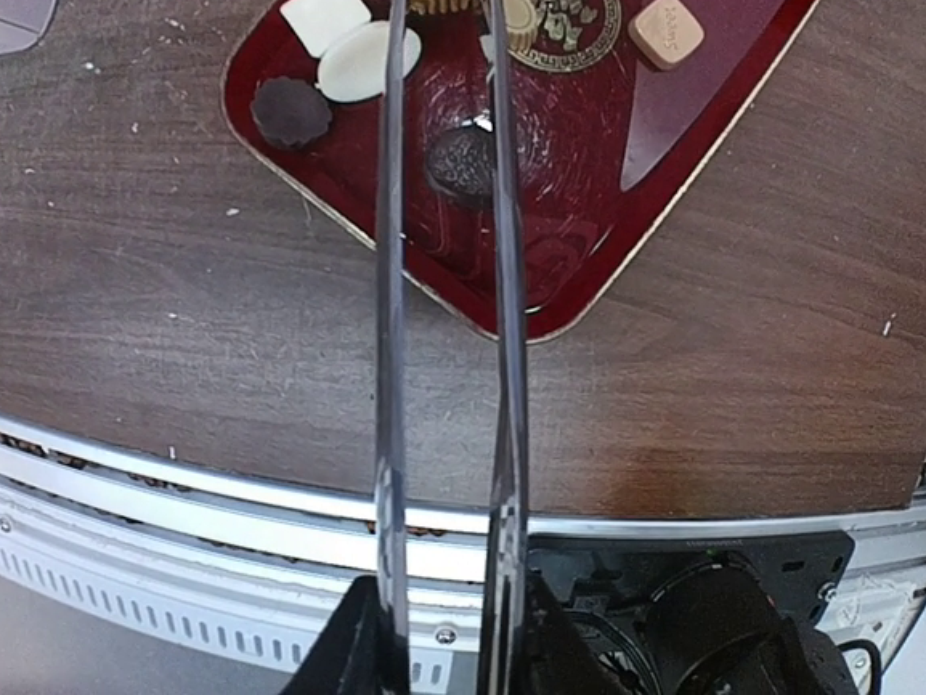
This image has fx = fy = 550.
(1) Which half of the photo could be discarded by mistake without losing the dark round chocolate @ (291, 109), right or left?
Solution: right
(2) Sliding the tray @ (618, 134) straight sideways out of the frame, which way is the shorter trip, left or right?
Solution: right
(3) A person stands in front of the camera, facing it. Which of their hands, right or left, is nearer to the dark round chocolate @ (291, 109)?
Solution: right
